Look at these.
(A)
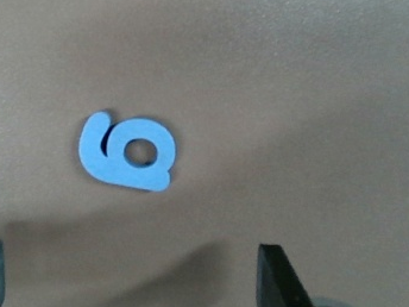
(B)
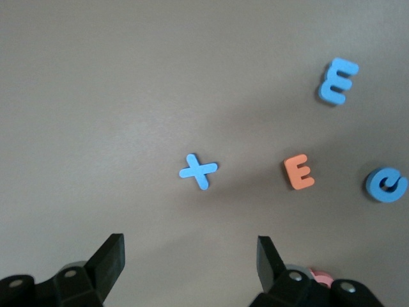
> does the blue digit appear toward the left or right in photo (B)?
right
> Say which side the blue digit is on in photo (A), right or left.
left
